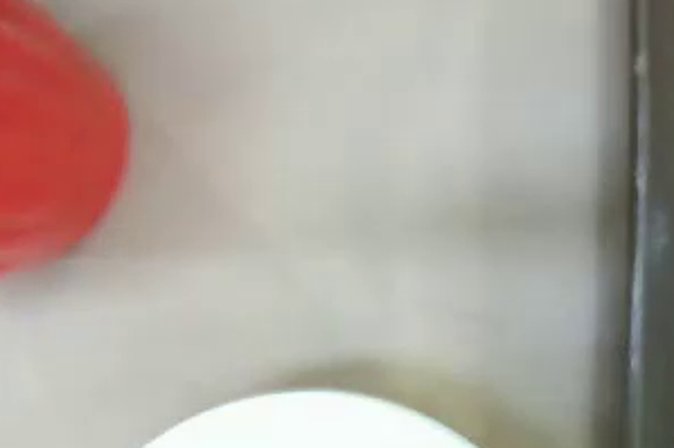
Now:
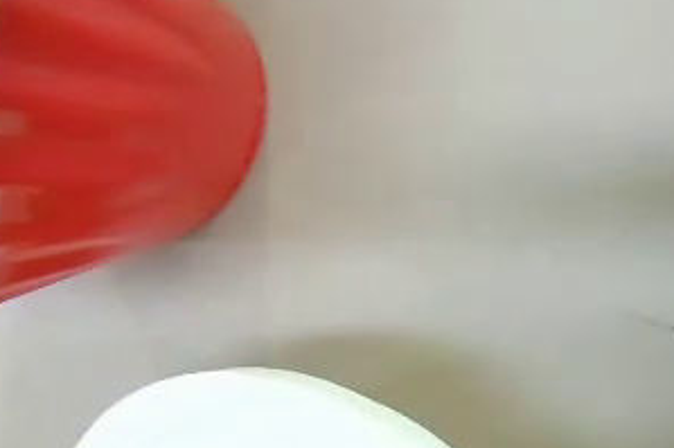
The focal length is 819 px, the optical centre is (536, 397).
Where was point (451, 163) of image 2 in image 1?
[280, 189]
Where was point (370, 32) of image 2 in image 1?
[215, 84]
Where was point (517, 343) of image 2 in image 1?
[335, 333]
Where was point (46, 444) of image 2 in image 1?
out of view
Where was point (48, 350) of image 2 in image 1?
out of view
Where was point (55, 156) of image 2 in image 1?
out of view
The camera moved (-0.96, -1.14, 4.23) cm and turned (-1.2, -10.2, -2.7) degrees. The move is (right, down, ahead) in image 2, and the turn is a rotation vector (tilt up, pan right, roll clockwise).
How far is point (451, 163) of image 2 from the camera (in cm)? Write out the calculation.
In image 1: (280, 189)
Lens distortion: too large to triangulate
Estimated depth ~ 17.0 cm
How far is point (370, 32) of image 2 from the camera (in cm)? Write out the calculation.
In image 1: (215, 84)
Lens distortion: too large to triangulate
Estimated depth ~ 16.7 cm
